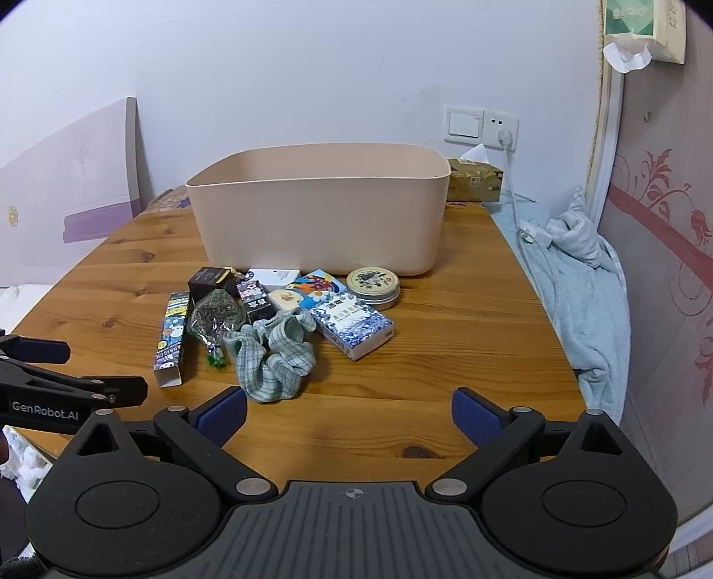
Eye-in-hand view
The photo places the round tin at a depth of 32.1 centimetres.
The width of the tissue pack at (347, 322) is 6.3 centimetres.
As the crow flies, the tissue pack at (347, 322) to the green checked cloth at (273, 378) is 8.0 centimetres.
The estimated depth of the green checked cloth from the camera is 23.7 centimetres.
